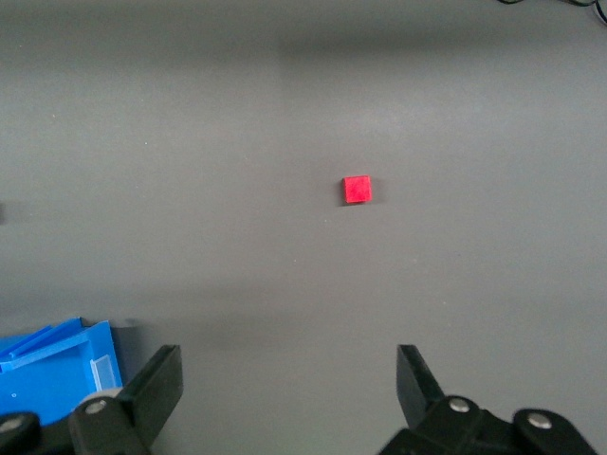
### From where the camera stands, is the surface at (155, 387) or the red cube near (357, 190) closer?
The surface at (155, 387).

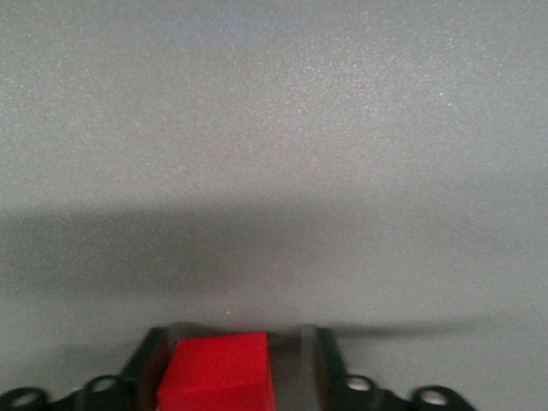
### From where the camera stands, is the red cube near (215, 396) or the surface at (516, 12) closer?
The red cube near (215, 396).

